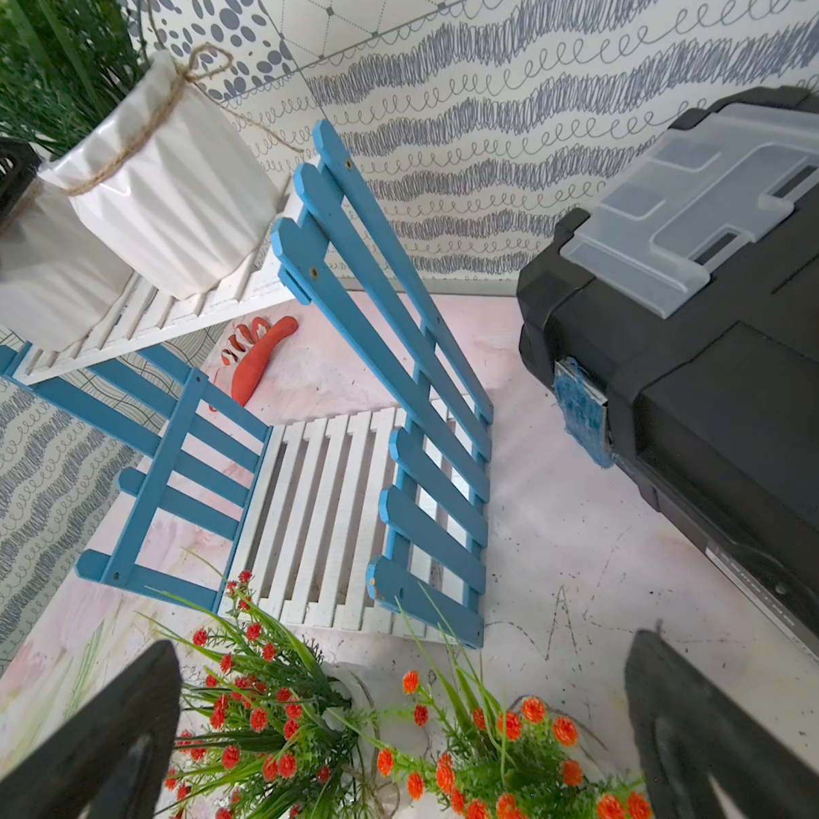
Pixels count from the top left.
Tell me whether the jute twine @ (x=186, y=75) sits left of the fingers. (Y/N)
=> Y
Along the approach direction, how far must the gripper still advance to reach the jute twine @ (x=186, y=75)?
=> 8 inches
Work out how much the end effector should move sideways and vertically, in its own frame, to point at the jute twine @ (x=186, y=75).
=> 4 inches left, 5 inches up
